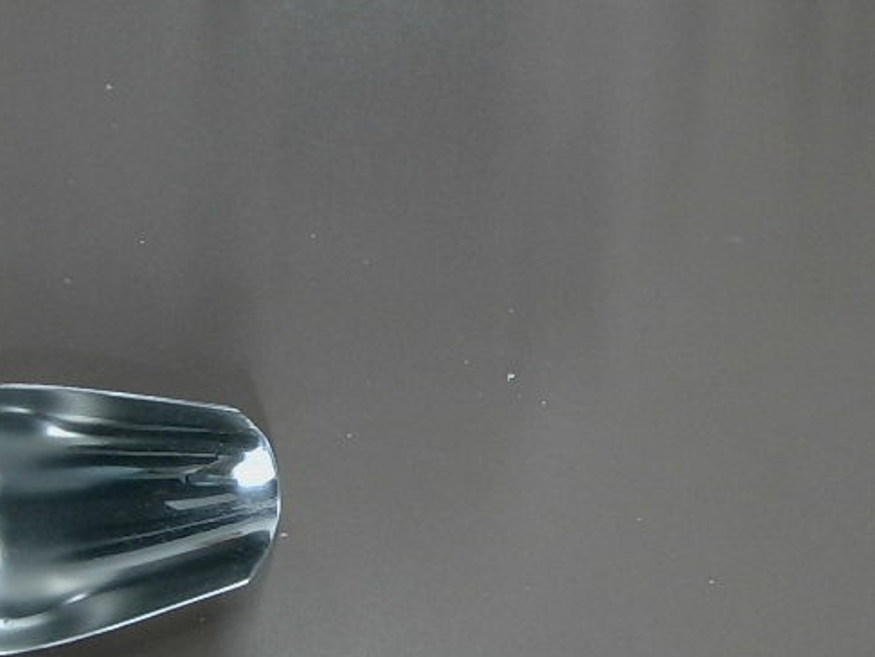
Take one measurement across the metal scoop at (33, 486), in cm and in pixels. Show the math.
Actual size ≈ 9.7 cm
Edges: (33, 386), (33, 648)
Apparent size = 648 - 386 = 262 px
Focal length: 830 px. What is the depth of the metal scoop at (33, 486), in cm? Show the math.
Depth = focal length * actual size / apparent size = 830 * 9.7 / 262 = 30.7 cm
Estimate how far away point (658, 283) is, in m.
0.345
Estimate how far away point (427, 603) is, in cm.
34.5
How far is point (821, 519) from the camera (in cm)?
34.9
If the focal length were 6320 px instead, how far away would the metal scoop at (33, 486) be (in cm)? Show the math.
Depth = focal length * actual size / apparent size = 6320 * 9.7 / 262 = 234.0 cm
